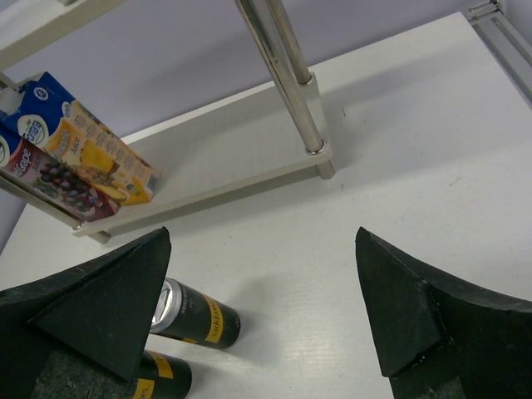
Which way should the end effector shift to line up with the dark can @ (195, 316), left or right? left
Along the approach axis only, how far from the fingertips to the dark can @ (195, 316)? roughly 4.3 centimeters
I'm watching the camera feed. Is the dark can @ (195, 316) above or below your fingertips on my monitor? below
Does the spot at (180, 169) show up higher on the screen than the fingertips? yes
